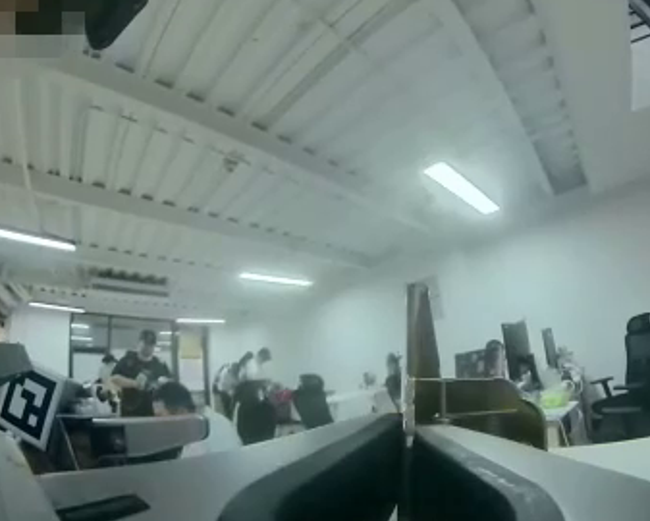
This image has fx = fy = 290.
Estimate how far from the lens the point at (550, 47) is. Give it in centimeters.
approx. 146.3cm
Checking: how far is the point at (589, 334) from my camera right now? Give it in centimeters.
approx. 251.4cm
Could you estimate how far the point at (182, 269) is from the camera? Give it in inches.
approx. 213.1in
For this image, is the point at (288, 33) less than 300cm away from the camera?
yes
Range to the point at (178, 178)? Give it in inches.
approx. 122.2in
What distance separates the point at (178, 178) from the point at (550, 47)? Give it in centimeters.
approx. 365.5cm
